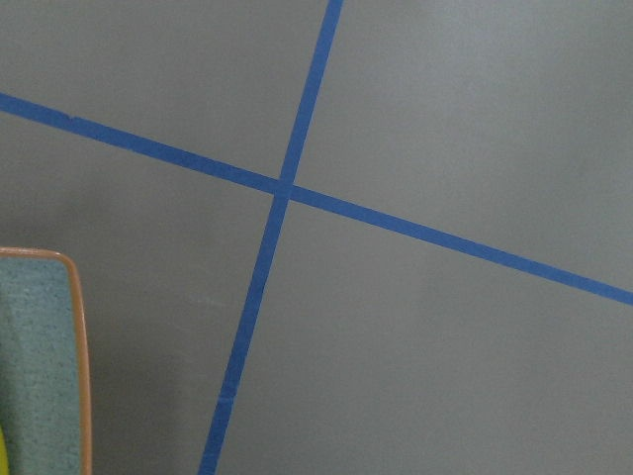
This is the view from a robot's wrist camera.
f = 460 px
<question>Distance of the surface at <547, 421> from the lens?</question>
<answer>~341 millimeters</answer>
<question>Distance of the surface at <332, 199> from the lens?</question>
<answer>~308 millimeters</answer>
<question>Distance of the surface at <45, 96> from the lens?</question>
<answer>~269 millimeters</answer>
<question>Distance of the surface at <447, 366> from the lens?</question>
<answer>~323 millimeters</answer>
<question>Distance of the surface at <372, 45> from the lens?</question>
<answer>~321 millimeters</answer>
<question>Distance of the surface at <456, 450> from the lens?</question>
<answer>~321 millimeters</answer>
